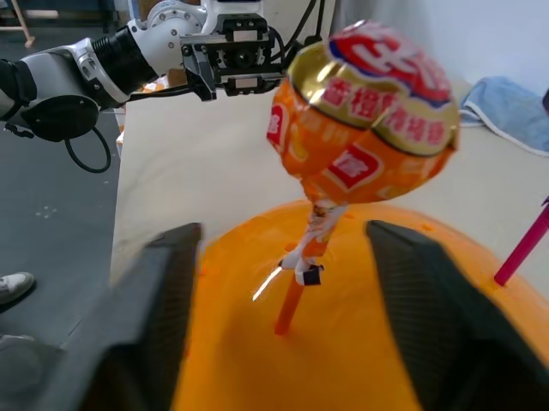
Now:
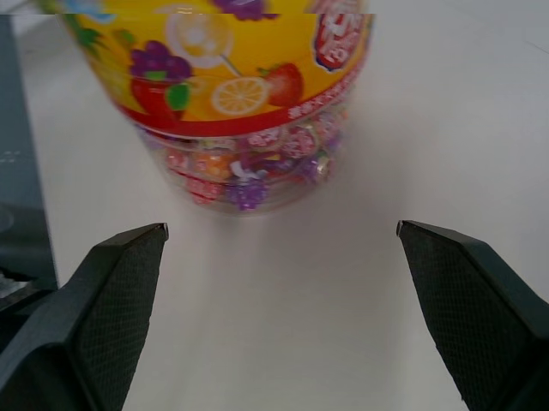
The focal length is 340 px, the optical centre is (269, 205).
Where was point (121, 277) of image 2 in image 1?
on the gripper
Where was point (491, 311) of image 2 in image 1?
on the gripper
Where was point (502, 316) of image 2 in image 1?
on the gripper
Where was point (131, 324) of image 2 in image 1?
on the gripper
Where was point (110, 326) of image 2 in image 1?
on the gripper
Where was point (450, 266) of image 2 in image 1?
on the gripper
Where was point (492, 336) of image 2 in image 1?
on the gripper
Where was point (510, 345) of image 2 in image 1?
on the gripper
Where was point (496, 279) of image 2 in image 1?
on the gripper
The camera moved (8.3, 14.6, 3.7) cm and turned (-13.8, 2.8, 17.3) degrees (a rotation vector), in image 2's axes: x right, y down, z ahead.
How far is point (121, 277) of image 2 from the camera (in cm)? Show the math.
In image 1: it moves with the camera, so can't triangulate
Depth ≈ 7.0 cm
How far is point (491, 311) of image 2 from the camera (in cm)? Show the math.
In image 1: it moves with the camera, so can't triangulate
Depth ≈ 6.3 cm
